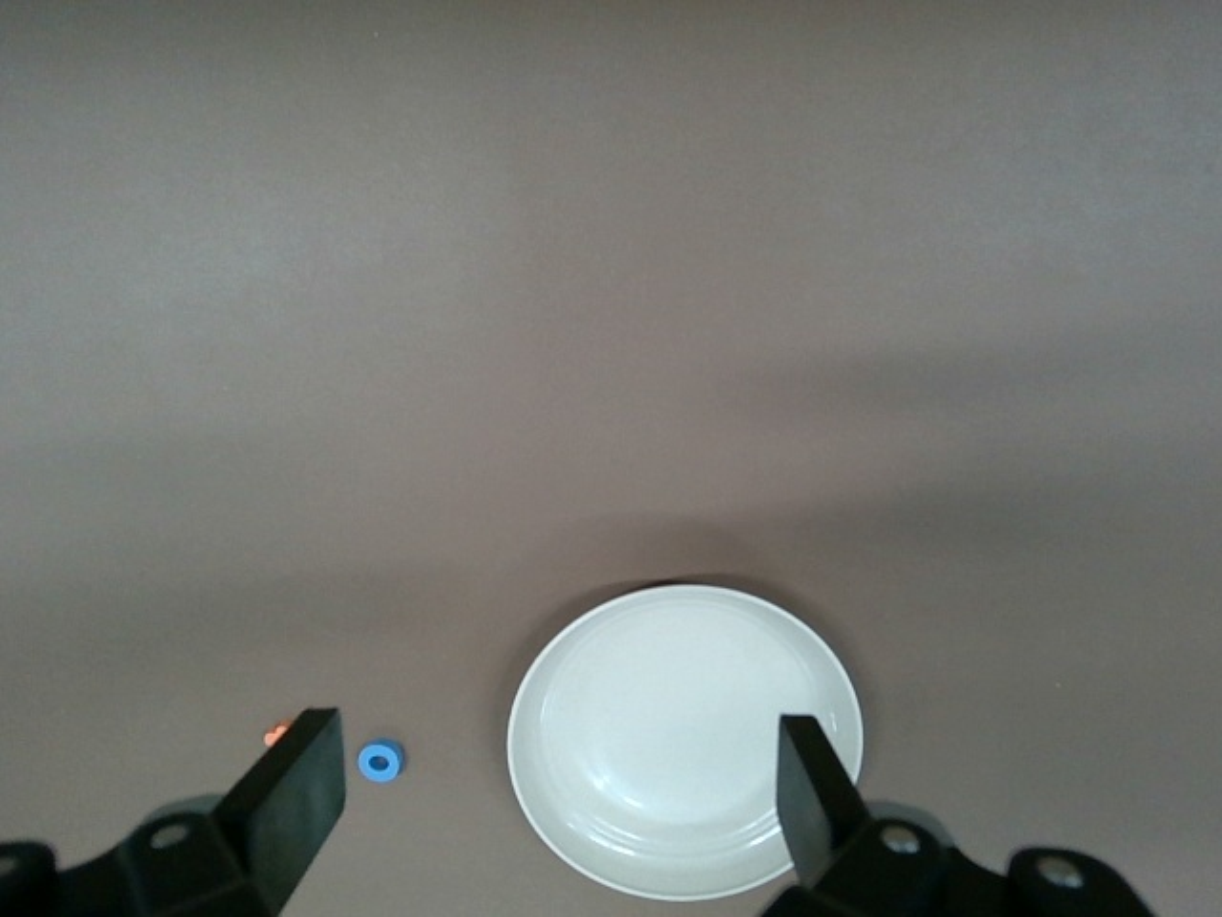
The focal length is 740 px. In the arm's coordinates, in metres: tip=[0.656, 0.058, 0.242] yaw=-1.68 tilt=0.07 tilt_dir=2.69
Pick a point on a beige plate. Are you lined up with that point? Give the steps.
Beige plate: at (686, 740)
Going straight down, the gripper lands at: (602, 488)
Offset right in the picture ~ 0.047 m
Offset up in the picture ~ -0.152 m
Picture right, in the arm's axes = (cos(yaw), sin(yaw)) = (cos(-1.68), sin(-1.68)) = (-0.109, -0.994)
Picture up, in the arm's axes = (-sin(yaw), cos(yaw)) = (0.994, -0.109)
Move = offset right * picture right + offset up * picture up = 0.047 * (-0.109, -0.994) + (-0.152) * (0.994, -0.109) = (-0.156, -0.030) m
New position = tip + move = (0.656, 0.058) + (-0.156, -0.030) = (0.500, 0.028) m
Length of the move = sqrt((-0.156)**2 + (-0.030)**2) = 0.159 m
Lined up (within 0.02 m)? 0.159 >= 0.02, so no
